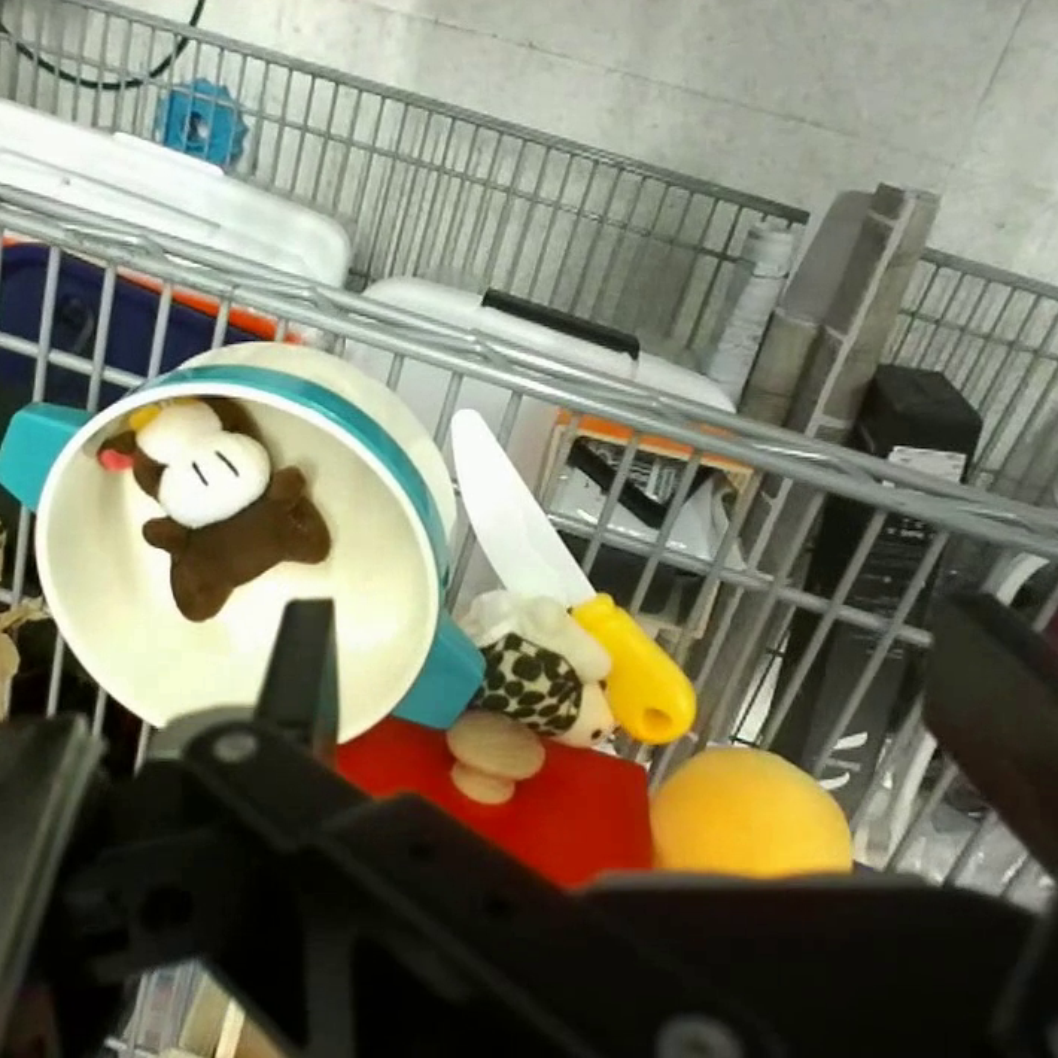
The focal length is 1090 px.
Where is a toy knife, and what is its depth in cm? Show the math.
Position in the image: (653, 695)
Endpoints: (452, 449), (679, 737)
Size in pixels = sqrt((679 - 452)^2 + (737 - 449)^2) = 367 px
True size: about 12.4 cm
Distance = focal length * true size / size in pixels = 1090 * 12.4 / 367 = 36.8 cm
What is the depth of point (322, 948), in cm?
9.6
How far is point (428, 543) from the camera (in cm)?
31.3
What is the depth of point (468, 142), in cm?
94.5
